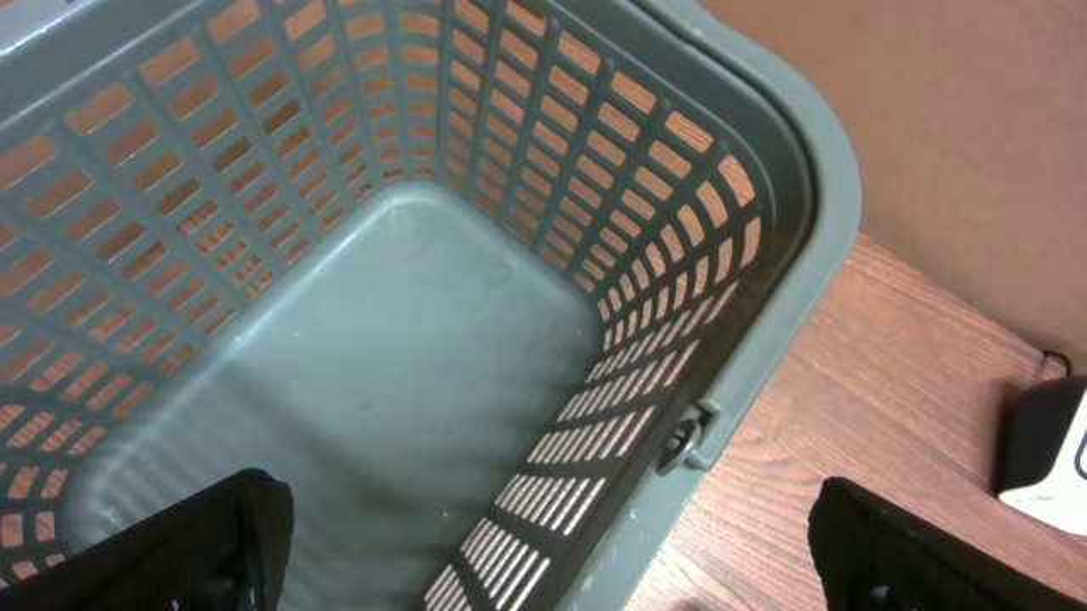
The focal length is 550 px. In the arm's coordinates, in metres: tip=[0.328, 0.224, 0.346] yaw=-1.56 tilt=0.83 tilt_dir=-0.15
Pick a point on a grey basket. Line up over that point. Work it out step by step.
Grey basket: pixel (425, 240)
Where the gripper would land: (462, 510)
Error right in the image ≈ -0.045 m
Error up in the image ≈ 0.213 m
Image right, in the arm's axes = (cos(yaw), sin(yaw)) = (cos(-1.56), sin(-1.56)) = (0.011, -1.000)
Image up, in the arm's axes = (-sin(yaw), cos(yaw)) = (1.000, 0.011)
Move = error right * image right + error up * image up = -0.045 * (0.011, -1.000) + 0.213 * (1.000, 0.011) = (0.213, 0.047) m
Target = tip + move = (0.328, 0.224) + (0.213, 0.047) = (0.541, 0.271) m
Length of the move = sqrt(0.213^2 + 0.047^2) = 0.218 m
Lined up already (within 0.02 m)? 0.218 >= 0.02, so no
